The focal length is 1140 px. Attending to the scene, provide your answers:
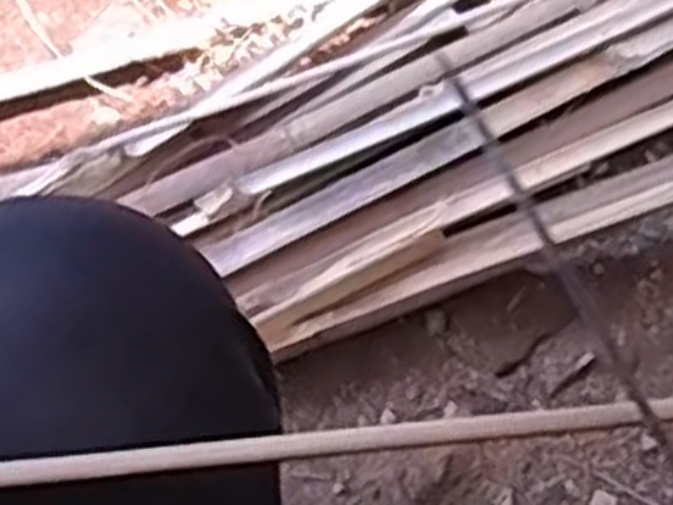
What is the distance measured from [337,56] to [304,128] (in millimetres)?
78

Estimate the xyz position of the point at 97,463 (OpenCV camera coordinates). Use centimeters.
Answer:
(-8.1, 7.2, 39.0)

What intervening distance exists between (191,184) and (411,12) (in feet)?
0.792

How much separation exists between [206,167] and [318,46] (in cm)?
14.5

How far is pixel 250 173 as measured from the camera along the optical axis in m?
0.880

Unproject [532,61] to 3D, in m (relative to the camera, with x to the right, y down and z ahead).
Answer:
(0.157, -0.151, 0.905)

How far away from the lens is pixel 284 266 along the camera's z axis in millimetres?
848

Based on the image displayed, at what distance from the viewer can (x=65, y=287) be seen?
0.436 m

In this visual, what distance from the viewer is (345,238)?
2.811 ft

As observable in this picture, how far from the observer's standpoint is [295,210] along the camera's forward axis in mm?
869

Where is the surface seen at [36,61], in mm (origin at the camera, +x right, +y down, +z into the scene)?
(-255, -162, 1003)

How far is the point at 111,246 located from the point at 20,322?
50mm

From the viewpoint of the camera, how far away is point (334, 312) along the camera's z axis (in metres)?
0.833

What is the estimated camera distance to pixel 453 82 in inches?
35.58

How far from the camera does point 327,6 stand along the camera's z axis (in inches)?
38.12

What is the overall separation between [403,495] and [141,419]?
0.421m

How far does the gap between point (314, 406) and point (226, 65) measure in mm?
302

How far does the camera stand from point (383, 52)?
93.6cm
